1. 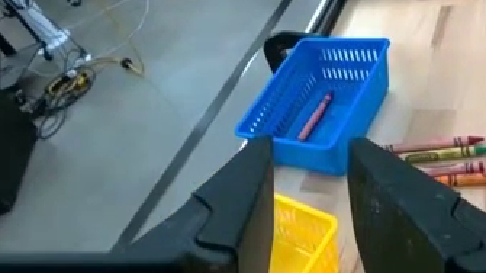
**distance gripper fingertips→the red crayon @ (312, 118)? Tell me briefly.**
It's 40.0cm.

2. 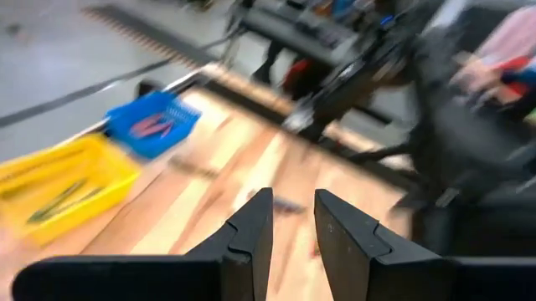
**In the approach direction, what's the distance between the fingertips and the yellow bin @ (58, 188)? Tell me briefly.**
It's 26.1cm.

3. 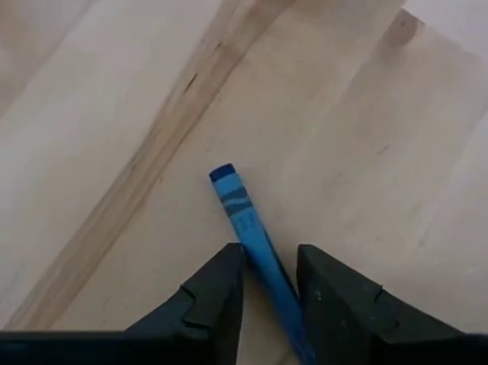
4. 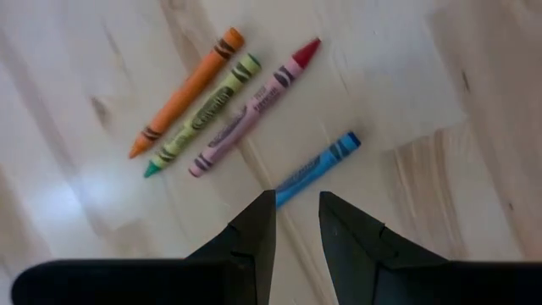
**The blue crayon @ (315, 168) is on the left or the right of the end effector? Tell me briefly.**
Right, I think.

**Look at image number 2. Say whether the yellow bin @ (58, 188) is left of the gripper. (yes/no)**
Yes

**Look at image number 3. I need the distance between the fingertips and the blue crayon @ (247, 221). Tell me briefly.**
Distance is 1.7cm.

